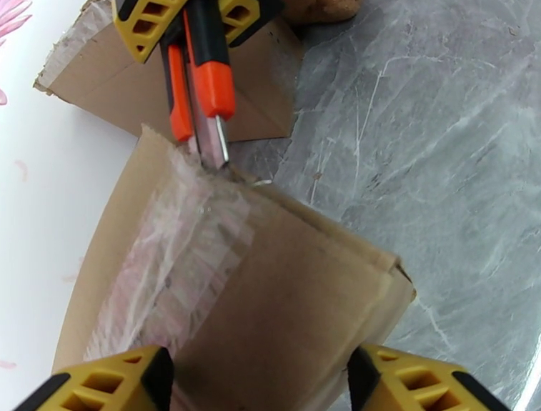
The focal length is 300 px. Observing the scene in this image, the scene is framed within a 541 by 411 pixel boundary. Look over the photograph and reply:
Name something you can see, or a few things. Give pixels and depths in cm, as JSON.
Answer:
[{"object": "knife", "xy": [209, 81], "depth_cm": 9.8}, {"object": "box", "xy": [270, 301], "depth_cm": 9.1}]

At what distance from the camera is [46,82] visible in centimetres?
24.6

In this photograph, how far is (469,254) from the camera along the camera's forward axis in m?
0.181

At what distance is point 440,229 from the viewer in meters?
0.199

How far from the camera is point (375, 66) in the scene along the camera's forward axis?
0.270 m

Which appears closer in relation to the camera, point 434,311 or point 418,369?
point 418,369

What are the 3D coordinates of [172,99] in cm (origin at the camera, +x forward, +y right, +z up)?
(11.2, -3.9, 4.3)

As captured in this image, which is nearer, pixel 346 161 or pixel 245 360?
pixel 245 360

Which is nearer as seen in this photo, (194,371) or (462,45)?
(194,371)

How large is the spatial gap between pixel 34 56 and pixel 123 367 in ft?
1.625

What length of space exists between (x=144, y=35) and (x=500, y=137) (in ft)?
0.851

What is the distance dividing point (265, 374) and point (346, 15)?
34.3 cm

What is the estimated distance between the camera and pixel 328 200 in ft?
0.855

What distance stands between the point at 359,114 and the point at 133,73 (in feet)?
0.688

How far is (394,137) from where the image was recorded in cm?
24.1

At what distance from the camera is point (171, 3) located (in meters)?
0.096

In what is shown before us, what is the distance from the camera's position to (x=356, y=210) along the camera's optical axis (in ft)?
0.799

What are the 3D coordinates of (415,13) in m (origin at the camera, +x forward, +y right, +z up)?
(0.258, 0.169, 0.222)
